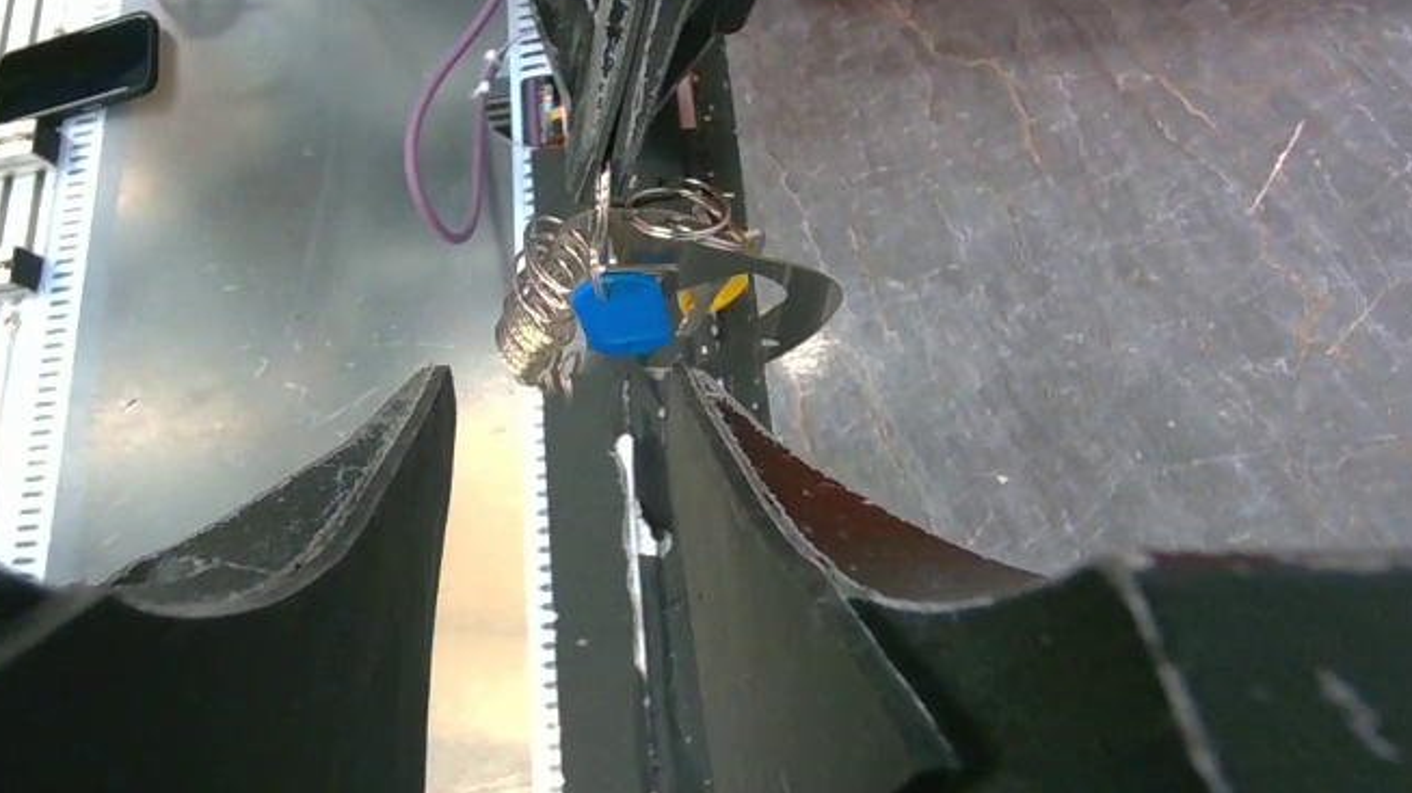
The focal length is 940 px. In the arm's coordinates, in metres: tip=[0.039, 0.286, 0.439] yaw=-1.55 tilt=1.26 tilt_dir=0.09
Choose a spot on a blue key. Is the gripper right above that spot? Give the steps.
Blue key: at (623, 318)
Going straight down, the gripper lands at: (718, 564)
Error right in the image ≈ 0.003 m
Error up in the image ≈ 0.029 m
Image right, in the arm's axes = (cos(yaw), sin(yaw)) = (cos(-1.55), sin(-1.55)) = (0.021, -1.000)
Image up, in the arm's axes = (-sin(yaw), cos(yaw)) = (1.000, 0.021)
Move = error right * image right + error up * image up = 0.003 * (0.021, -1.000) + 0.029 * (1.000, 0.021) = (0.029, -0.002) m
Target = tip + move = (0.039, 0.286) + (0.029, -0.002) = (0.068, 0.284) m
Length of the move = sqrt(0.029^2 + (-0.002)^2) = 0.029 m
Lined up (within 0.02 m)? 0.029 >= 0.02, so no
